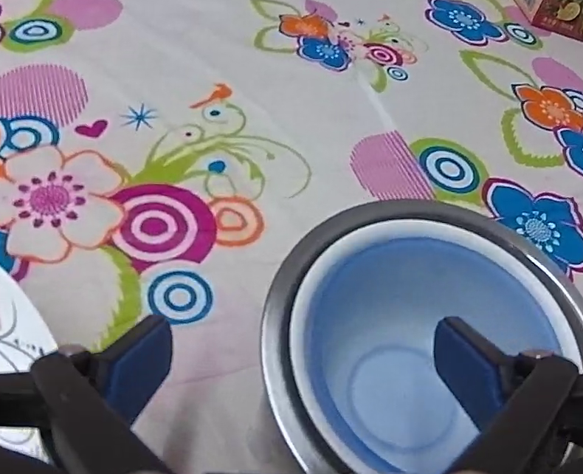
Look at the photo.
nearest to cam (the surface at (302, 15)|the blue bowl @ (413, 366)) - The blue bowl @ (413, 366)
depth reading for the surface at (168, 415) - 198 millimeters
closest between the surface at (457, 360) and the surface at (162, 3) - The surface at (457, 360)
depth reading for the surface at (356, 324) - 221 millimeters
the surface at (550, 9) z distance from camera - 477 millimeters
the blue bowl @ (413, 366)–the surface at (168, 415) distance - 105 millimeters
